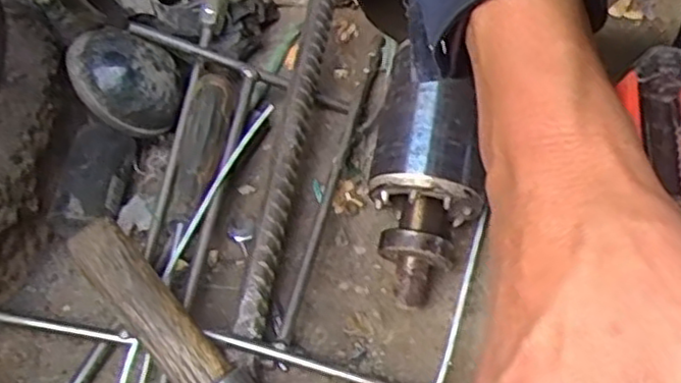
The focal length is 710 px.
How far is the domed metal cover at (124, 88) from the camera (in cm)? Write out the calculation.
Opposite edges: (67, 74), (179, 74)
True size ≈ 8.0 cm
Size in pixels = 179 - 67 = 112 px
Distance from the camera = focal length × true size / size in pixels = 710 × 8.0 / 112 = 50.7 cm
